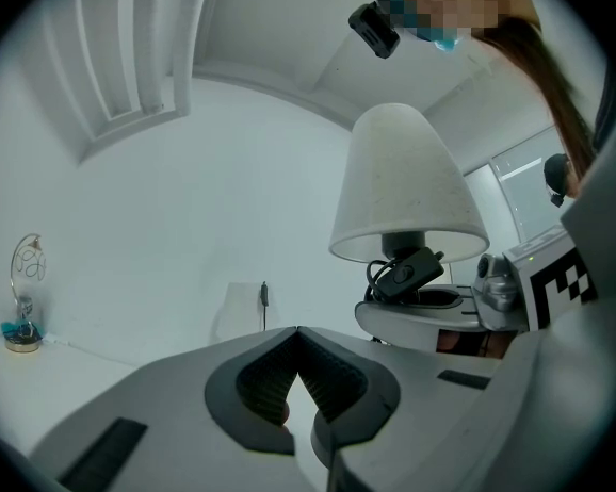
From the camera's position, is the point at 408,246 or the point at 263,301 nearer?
the point at 408,246

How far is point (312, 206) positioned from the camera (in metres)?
0.859

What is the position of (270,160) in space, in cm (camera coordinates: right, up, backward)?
(-20.4, 47.1, -80.6)

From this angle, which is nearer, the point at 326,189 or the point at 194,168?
the point at 194,168

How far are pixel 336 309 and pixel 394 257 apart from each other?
0.694 m

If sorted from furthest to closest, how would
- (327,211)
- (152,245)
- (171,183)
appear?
(327,211)
(171,183)
(152,245)

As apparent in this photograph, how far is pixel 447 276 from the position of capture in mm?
1585

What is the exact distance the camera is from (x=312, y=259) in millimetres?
779

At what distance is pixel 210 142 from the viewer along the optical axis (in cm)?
66.8

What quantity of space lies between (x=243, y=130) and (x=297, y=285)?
0.916 meters

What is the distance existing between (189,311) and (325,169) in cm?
104.7

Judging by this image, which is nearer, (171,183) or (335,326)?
(171,183)

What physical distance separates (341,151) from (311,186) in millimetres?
512

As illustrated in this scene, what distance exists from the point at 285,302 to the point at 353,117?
2.214 m

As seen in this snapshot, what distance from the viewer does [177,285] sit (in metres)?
0.483

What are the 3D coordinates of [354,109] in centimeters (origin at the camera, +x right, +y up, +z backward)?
(63.6, 183.1, -174.0)

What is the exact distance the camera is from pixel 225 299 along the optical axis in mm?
429

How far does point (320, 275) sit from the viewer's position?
776 millimetres

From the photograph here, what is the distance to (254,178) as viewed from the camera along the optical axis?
73.7 cm

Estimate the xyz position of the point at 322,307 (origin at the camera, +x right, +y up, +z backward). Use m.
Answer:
(0.070, -0.293, -0.740)

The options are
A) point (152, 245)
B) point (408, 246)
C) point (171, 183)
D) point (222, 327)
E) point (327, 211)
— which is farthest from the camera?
point (327, 211)

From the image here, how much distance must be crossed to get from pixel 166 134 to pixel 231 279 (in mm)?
831

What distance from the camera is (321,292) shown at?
2.481 feet
